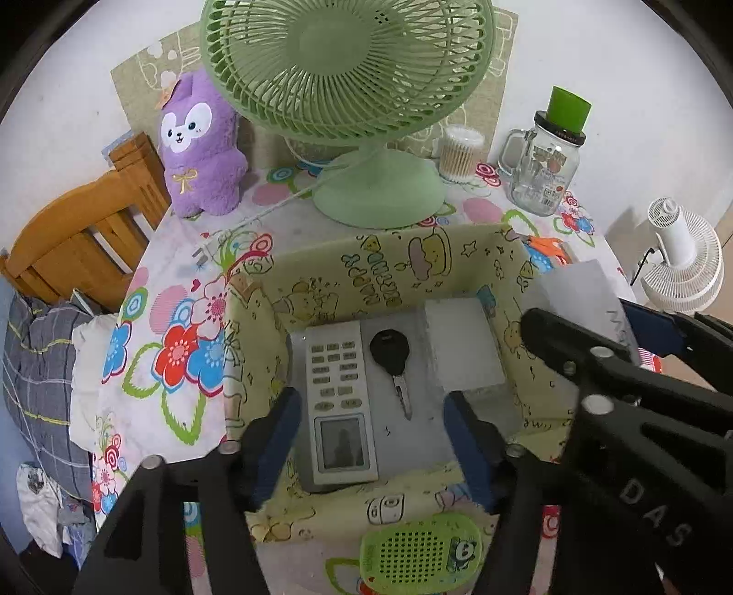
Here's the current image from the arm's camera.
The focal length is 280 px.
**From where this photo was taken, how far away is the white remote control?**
6.9 in

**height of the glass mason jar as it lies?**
5.1 in

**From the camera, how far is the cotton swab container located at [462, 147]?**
12.1 in

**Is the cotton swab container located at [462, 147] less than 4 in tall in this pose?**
yes

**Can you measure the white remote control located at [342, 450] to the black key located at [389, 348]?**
3.5 in

